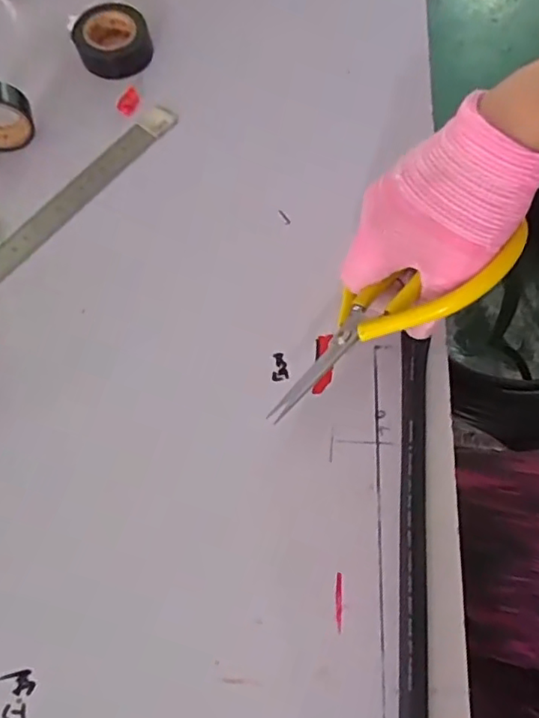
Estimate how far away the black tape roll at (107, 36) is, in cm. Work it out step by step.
Opposite edges: (72, 41), (152, 41)
True size ≈ 5.8 cm
Apparent size = 152 - 72 = 80 px
Focal length ≈ 590 px
Distance from the camera = focal length * true size / apparent size = 590 * 5.8 / 80 = 42.8 cm
